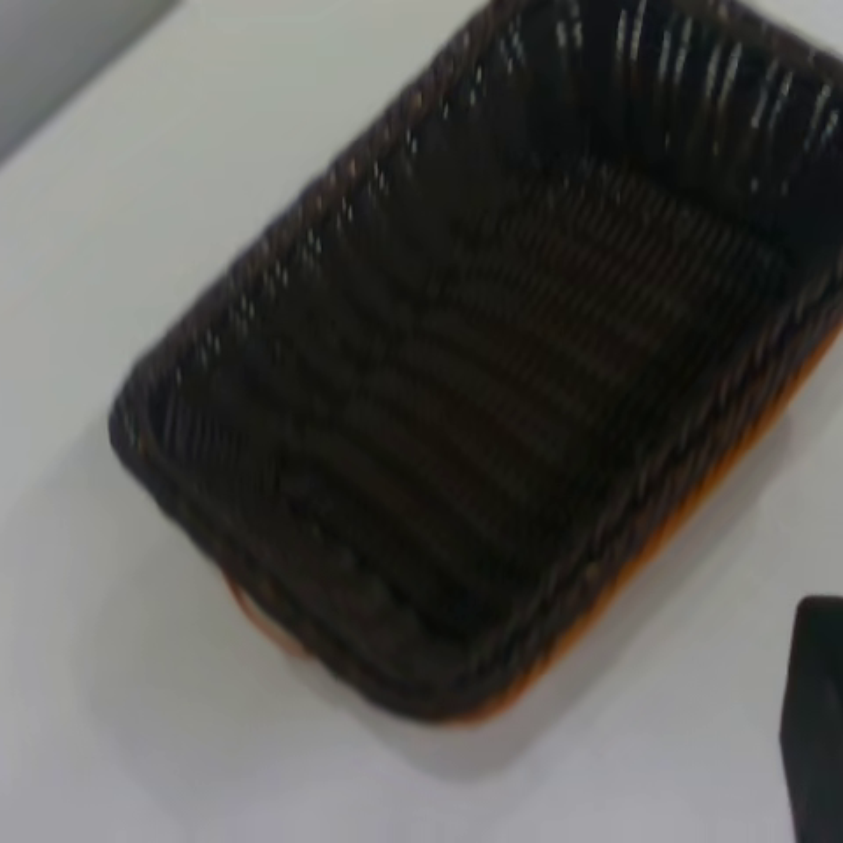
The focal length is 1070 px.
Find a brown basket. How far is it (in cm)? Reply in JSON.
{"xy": [478, 369], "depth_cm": 51.8}
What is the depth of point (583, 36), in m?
0.509
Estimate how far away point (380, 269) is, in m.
0.519
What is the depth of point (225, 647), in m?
0.494
